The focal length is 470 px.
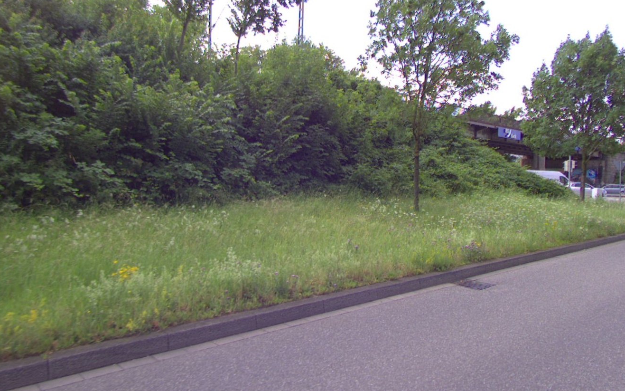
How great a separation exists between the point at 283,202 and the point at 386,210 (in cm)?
361

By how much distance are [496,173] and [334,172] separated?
11.2m

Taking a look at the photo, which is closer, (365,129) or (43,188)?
(43,188)

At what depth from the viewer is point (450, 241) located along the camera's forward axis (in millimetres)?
8783

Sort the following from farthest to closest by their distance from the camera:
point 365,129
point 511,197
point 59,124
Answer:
point 365,129
point 511,197
point 59,124

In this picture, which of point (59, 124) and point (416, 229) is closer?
point (59, 124)

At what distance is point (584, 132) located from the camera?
27.4 m

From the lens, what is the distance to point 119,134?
10.9 metres

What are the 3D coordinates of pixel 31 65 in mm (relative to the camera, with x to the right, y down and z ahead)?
(-6665, -2963, 10670)

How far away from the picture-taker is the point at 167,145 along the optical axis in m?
11.1

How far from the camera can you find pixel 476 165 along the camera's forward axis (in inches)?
968

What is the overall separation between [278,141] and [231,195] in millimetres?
2414

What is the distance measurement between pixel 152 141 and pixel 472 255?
7.38 m

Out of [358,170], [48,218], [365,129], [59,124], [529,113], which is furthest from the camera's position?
[529,113]

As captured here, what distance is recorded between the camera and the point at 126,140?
10977mm

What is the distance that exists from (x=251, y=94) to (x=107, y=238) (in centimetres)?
833

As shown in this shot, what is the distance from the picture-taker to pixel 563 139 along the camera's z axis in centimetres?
2485

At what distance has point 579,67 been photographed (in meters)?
23.8

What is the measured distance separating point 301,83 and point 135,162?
7035 mm

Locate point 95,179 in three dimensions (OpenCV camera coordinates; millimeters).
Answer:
(-4619, -317, 9740)

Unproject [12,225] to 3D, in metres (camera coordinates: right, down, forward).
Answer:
(-4.78, 0.47, 7.21)

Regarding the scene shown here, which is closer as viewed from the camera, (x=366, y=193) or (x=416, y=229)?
(x=416, y=229)

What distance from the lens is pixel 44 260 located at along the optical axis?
5.73 metres
